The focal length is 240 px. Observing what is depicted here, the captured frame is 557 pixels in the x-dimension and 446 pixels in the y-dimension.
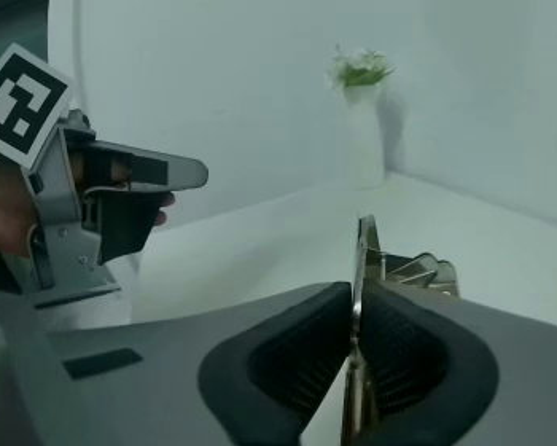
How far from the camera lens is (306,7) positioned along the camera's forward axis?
0.739m

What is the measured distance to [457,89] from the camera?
326 millimetres

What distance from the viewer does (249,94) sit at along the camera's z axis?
3.167 ft

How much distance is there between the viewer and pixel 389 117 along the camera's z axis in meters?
0.540

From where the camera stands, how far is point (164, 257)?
44.4 centimetres

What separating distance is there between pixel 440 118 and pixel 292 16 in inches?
34.97

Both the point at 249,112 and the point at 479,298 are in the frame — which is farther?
the point at 249,112

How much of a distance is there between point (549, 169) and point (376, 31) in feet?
1.769

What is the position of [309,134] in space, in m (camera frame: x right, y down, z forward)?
(0.130, -0.404, 1.062)

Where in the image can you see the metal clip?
(366,252)

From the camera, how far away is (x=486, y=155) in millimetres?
322

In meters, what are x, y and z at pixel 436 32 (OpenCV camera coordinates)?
(0.298, -0.378, 0.308)

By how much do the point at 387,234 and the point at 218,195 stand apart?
0.899m

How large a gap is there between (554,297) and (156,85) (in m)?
1.234

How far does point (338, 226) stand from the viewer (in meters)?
0.419

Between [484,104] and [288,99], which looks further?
[288,99]

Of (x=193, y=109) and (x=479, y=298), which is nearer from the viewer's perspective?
(x=479, y=298)

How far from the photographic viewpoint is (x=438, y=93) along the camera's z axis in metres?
0.371
